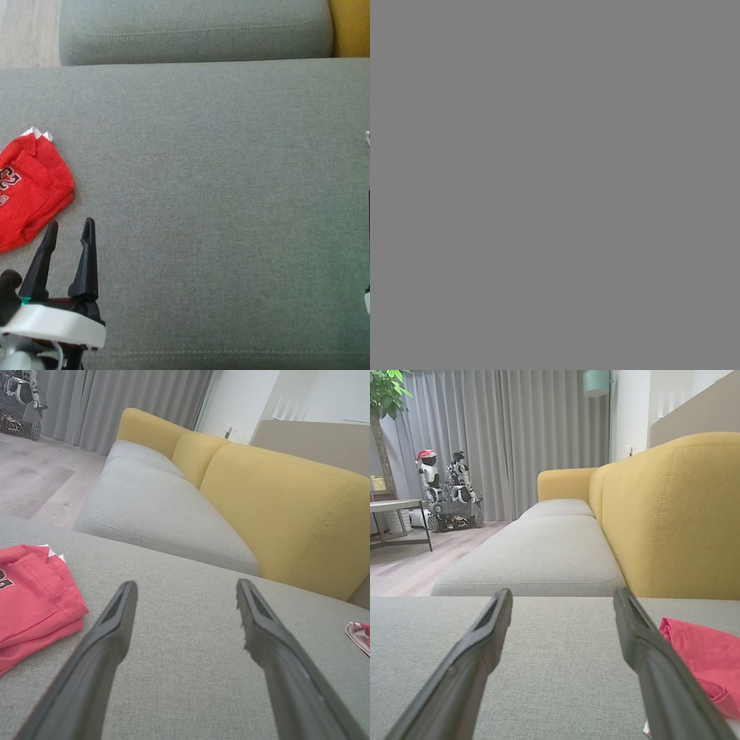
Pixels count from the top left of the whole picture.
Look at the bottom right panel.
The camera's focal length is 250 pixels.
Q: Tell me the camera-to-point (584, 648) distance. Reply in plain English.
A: From the lens, point (584, 648) is about 1.0 ft away.
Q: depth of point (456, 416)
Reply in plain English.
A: Point (456, 416) is at a depth of 11.8 ft.
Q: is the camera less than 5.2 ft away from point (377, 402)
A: no
